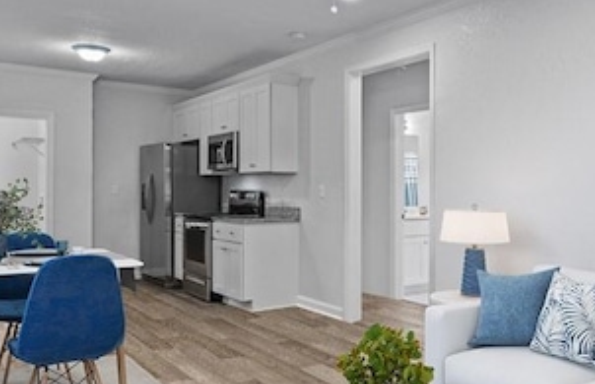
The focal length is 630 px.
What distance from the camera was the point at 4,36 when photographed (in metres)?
5.91

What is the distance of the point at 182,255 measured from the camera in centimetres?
741

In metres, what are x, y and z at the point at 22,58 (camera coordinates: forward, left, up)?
(6.83, 2.88, 1.42)

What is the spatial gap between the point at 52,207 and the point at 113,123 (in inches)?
56.9

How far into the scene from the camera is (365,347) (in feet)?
6.29

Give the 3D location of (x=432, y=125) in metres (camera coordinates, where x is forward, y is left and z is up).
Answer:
(4.70, -1.04, 0.51)

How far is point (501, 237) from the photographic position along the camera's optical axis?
380 cm

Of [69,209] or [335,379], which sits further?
[69,209]

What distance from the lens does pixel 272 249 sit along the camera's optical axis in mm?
6347

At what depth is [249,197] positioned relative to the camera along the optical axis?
7.23 metres

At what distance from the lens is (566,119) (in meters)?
3.65

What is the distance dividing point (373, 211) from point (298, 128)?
1321 millimetres

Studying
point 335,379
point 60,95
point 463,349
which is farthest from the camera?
point 60,95

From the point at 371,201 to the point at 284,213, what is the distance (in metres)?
1.01

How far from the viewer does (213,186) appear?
785 cm

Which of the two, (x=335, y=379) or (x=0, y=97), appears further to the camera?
(x=0, y=97)

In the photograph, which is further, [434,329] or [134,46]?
[134,46]

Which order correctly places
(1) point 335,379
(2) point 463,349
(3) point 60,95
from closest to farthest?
(2) point 463,349 < (1) point 335,379 < (3) point 60,95

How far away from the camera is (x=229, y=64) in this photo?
700 centimetres

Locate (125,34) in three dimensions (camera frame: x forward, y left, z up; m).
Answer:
(5.75, 1.54, 1.42)

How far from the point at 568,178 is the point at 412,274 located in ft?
12.4

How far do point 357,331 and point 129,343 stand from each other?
1.87 m

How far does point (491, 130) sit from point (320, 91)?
91.1 inches
